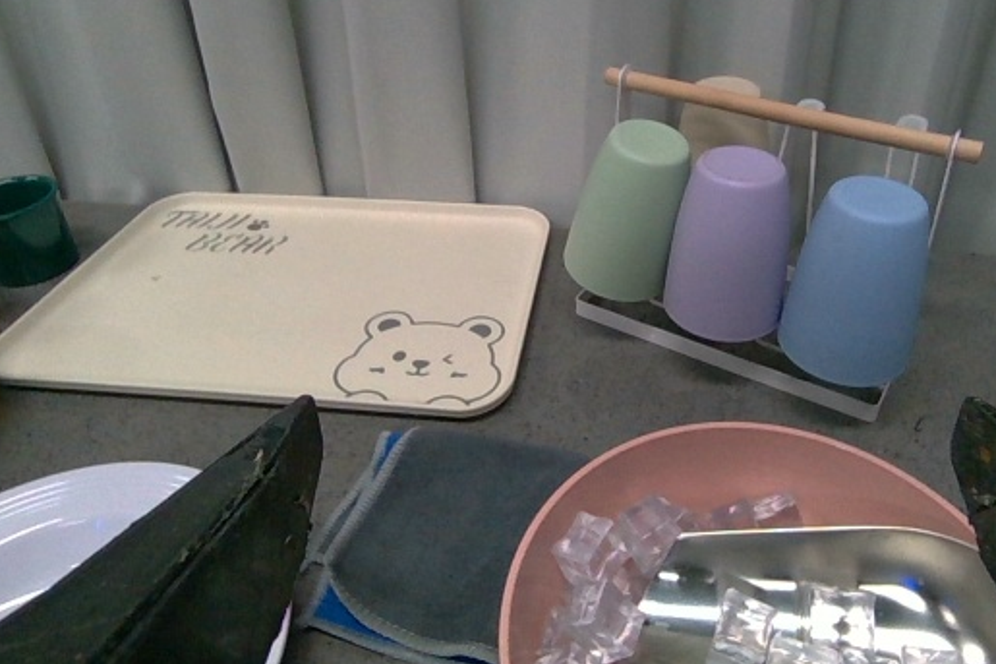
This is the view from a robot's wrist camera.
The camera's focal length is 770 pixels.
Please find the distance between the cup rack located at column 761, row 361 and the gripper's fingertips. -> About 44.6 cm
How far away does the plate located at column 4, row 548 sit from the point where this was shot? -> About 39.6 cm
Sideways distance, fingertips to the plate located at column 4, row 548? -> Left by 29.6 cm
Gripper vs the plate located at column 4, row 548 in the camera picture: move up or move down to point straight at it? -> Down
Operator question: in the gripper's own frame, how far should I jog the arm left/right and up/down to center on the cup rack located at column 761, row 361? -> Right by 12.9 cm / down by 26.1 cm
